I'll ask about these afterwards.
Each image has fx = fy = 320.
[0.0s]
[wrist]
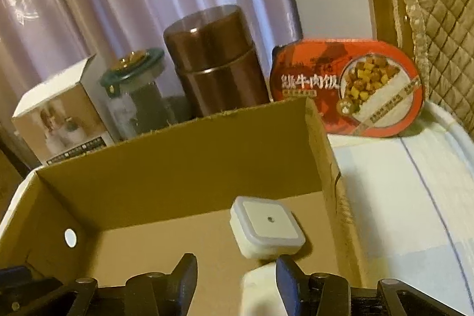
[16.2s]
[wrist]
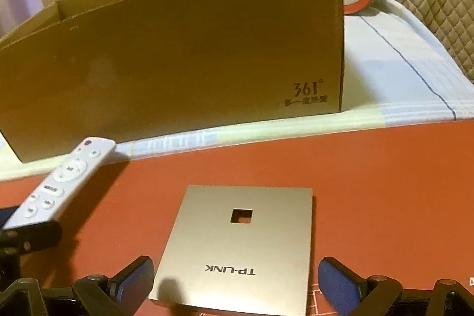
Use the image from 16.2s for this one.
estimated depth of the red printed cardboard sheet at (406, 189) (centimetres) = 19.6
